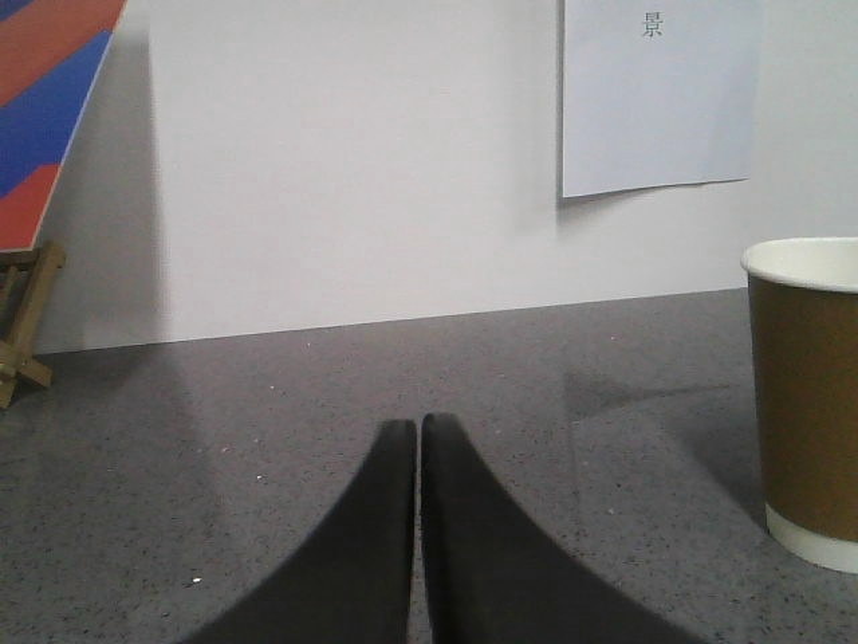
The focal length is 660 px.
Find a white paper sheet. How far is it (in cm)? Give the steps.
Pixel: (660, 73)
Opposite edges: (563, 98), (754, 98)
Size in the image = 754 − 563 = 191 px
Actual size ≈ 17.9 cm
Depth = focal length × actual size ÷ size in the image = 660 × 17.9 ÷ 191 = 61.9 cm
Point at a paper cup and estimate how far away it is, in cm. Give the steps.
Pixel: (799, 486)
Opposite edges: (800, 239), (800, 556)
Size in the image = 556 − 239 = 317 px
Actual size ≈ 14.5 cm
Depth = focal length × actual size ÷ size in the image = 660 × 14.5 ÷ 317 = 30.2 cm
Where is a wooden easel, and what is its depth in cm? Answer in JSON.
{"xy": [46, 260], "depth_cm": 62.3}
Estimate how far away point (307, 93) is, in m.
0.63
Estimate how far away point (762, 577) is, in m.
0.28
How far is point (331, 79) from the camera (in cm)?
62.7
